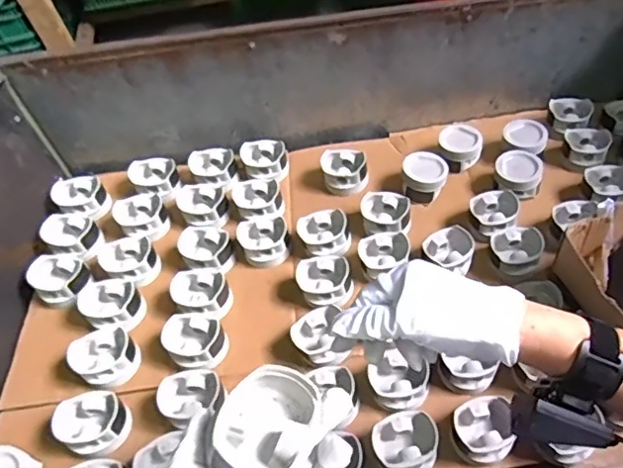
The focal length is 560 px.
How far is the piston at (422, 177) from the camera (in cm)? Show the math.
Opposite edges: (424, 150), (424, 203)
Real span ≈ 8.9 cm
Apparent span = 203 - 150 = 53 px
Depth = focal length · real span / apparent span = 560 · 8.9 / 53 = 94.0 cm
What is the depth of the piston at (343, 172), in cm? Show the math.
Opposite edges: (320, 170), (368, 170)
Real span ≈ 8.2 cm
Apparent span = 368 - 320 = 48 px
Depth = focal length · real span / apparent span = 560 · 8.2 / 48 = 95.7 cm
